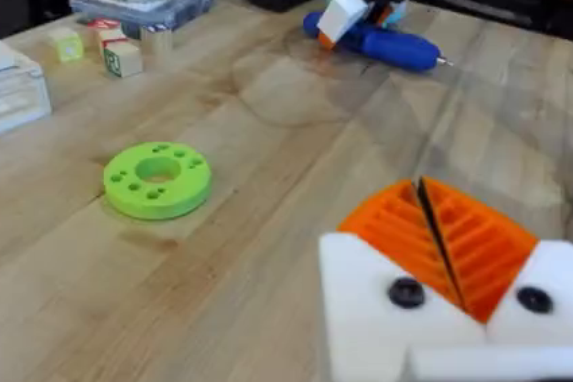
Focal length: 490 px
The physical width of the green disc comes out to 3 inches.
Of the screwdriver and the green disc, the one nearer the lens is the green disc.
